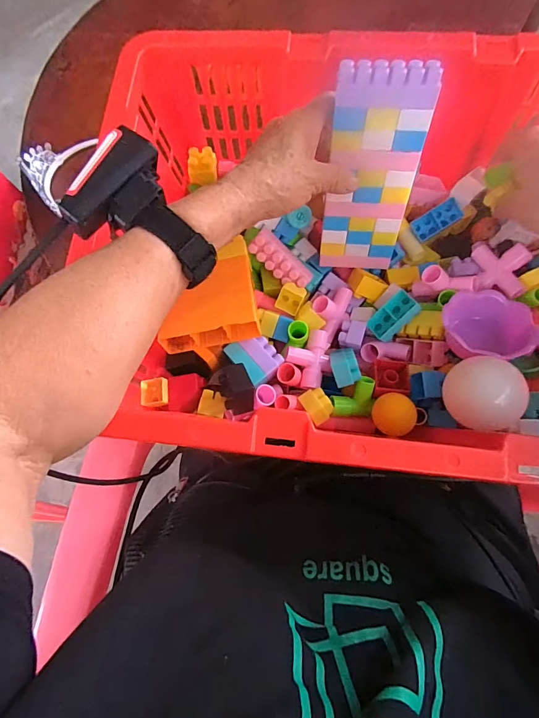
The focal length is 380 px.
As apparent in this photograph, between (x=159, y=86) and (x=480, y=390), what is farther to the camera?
(x=159, y=86)

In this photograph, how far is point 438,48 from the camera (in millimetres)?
314

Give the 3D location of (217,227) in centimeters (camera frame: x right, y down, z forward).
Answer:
(-3.5, -8.9, 26.0)

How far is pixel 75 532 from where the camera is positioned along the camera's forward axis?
341mm

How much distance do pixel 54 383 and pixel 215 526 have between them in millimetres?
158

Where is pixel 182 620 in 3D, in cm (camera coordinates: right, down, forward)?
(-4.4, 13.3, 19.5)

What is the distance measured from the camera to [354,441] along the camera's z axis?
23.6 centimetres

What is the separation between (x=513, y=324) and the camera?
331 millimetres

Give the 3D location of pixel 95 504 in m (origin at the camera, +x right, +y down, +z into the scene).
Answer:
(-0.157, 0.132, 0.347)

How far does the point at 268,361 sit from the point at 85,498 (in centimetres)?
20.8

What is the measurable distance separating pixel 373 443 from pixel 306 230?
0.871 ft

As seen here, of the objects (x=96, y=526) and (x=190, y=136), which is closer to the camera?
(x=96, y=526)

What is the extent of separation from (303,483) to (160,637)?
19.3cm

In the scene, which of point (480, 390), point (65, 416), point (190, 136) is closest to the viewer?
point (65, 416)

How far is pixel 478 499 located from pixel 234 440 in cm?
30.1

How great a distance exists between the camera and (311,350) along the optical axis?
36.7cm

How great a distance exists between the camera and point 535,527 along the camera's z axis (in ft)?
2.72

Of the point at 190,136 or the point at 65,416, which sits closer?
the point at 65,416

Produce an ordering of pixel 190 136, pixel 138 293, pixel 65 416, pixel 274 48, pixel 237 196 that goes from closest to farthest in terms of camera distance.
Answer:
pixel 65 416 → pixel 138 293 → pixel 237 196 → pixel 274 48 → pixel 190 136

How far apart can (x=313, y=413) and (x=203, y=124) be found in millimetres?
317

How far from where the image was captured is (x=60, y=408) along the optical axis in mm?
204

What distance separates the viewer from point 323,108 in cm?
28.3

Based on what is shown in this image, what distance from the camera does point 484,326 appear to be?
344mm
